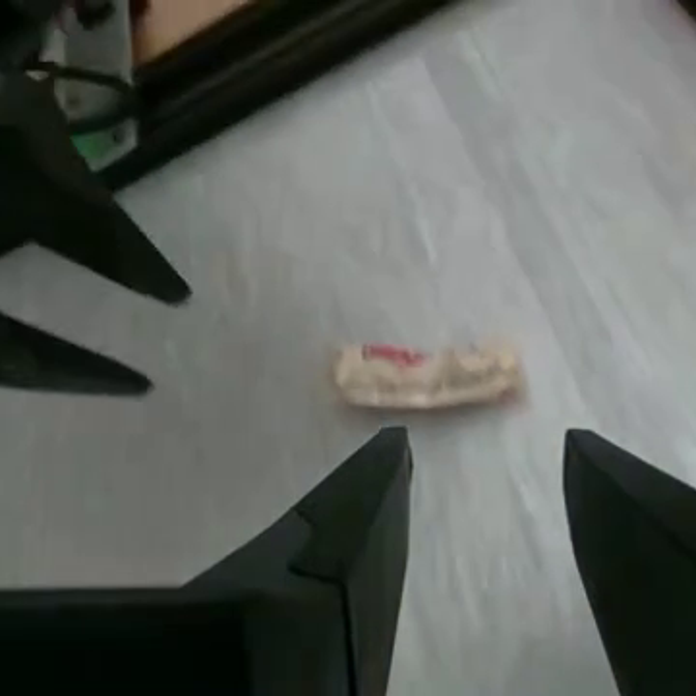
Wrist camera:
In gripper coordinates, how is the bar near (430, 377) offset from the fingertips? 0.9 centimeters left, then 3.7 centimeters down, then 12.2 centimeters forward
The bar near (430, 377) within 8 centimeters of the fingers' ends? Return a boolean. False
